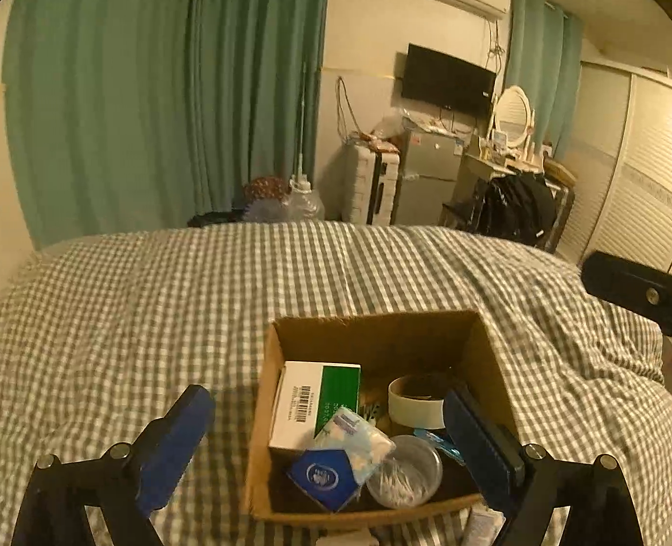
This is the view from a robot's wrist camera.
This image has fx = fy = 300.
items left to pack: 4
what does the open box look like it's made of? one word Cardboard
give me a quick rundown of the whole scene It's a bedroom seen over a bed with a checked cover, with an open box of small items sitting on it and black gripper jaws in the foreground. Behind the bed there are green curtains, a wall-mounted TV, a small fridge and a vanity with an oval mirror.
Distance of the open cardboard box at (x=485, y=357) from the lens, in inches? 10.4 inches
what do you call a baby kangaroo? A baby kangaroo is called a joey.
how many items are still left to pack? 4 items
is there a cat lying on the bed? No, there's no cat on the bed.
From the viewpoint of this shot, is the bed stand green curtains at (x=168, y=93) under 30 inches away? No
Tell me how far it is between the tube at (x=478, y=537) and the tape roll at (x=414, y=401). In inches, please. 6.6 inches
